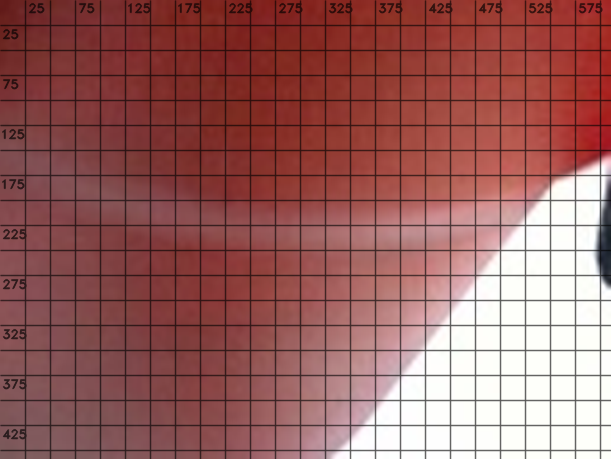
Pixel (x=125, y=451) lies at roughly 106 millimeters from the camera.
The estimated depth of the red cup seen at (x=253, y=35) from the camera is 57 millimeters.
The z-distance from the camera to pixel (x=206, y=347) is 89 millimeters.
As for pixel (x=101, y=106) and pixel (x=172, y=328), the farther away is pixel (x=172, y=328).
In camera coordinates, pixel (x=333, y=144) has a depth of 64 millimeters.
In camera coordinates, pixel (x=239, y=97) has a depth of 60 millimeters.
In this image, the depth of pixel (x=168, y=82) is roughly 60 millimeters.
